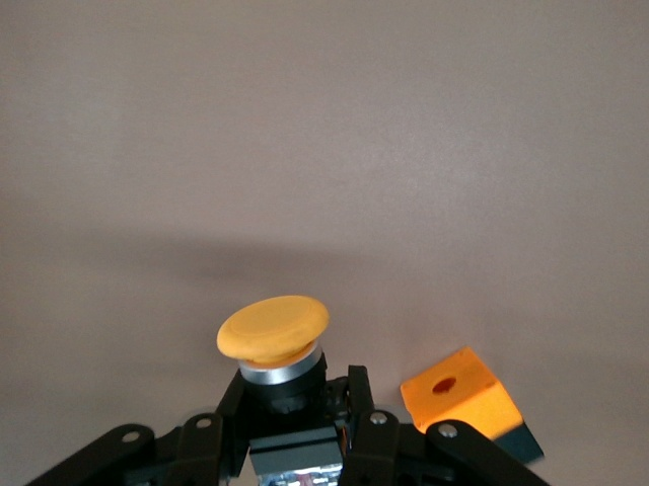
The yellow button located at (271,329) is approximately 1.5 in in width.
The camera sees the yellow button located at (271,329) at a depth of 5.1 in.
